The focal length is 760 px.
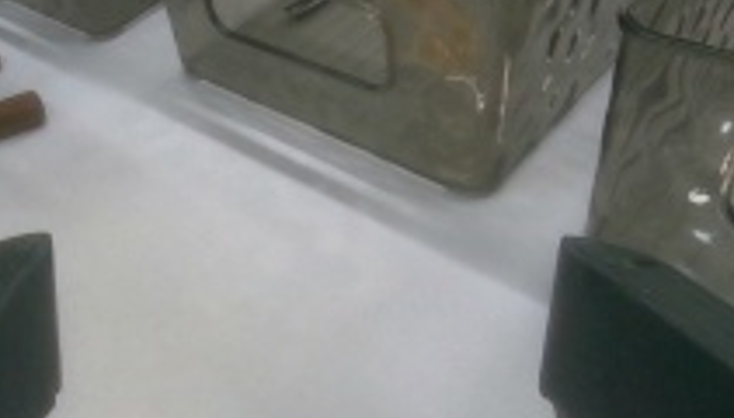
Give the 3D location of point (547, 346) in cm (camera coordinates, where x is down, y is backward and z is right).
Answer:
(1.8, -10.2, 2.3)

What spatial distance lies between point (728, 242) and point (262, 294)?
12.4 cm

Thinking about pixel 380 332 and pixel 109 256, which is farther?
pixel 109 256

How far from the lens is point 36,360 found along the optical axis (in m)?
0.082

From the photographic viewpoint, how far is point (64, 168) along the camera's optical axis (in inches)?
11.02

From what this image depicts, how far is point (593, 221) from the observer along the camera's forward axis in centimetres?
23.2

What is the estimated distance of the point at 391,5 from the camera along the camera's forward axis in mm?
222

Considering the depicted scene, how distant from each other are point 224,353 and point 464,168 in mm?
96

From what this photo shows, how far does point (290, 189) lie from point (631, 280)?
0.185 m

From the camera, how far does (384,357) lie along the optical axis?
0.704ft

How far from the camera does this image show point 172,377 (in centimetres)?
21.1

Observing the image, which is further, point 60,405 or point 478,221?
point 478,221

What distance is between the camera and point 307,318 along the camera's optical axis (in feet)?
0.737

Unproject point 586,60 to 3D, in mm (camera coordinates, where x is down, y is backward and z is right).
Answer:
(-50, -274, 72)

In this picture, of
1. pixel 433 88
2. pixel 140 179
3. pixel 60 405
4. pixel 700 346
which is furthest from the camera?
pixel 140 179

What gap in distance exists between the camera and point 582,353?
95mm

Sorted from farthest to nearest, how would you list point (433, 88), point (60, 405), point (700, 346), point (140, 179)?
point (140, 179)
point (433, 88)
point (60, 405)
point (700, 346)

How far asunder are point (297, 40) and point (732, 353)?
0.776ft

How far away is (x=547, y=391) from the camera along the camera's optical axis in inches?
4.03

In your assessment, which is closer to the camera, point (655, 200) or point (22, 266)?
point (22, 266)

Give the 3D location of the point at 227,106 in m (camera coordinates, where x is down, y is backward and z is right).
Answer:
(-0.041, -0.302, -0.057)

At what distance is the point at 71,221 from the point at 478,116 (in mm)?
144

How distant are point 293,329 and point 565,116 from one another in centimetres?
12.8
